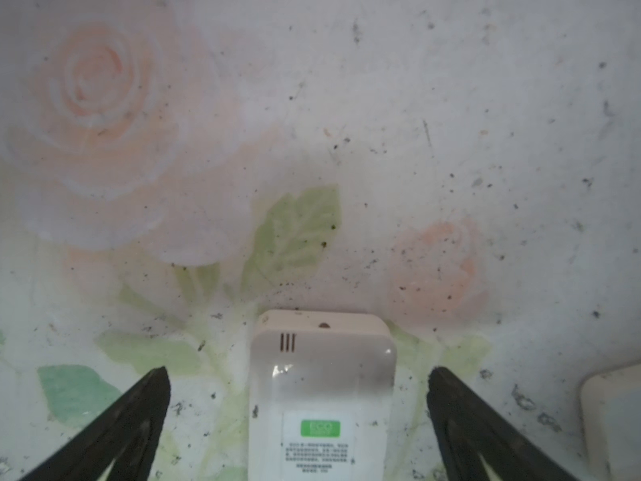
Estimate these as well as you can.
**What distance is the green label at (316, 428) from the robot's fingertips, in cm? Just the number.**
2.5

